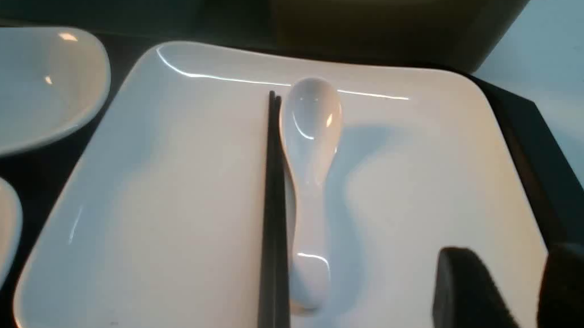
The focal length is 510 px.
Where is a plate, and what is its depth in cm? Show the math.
Position in the image: (177, 191)
Opposite edges: (62, 192), (524, 192)
Apparent size = 524 - 62 = 462 px
Actual size ≈ 24.7 cm
Depth = focal length * actual size / apparent size = 510 * 24.7 / 462 = 27.3 cm
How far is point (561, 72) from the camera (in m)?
0.426
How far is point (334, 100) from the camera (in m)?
0.323
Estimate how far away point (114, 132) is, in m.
0.304
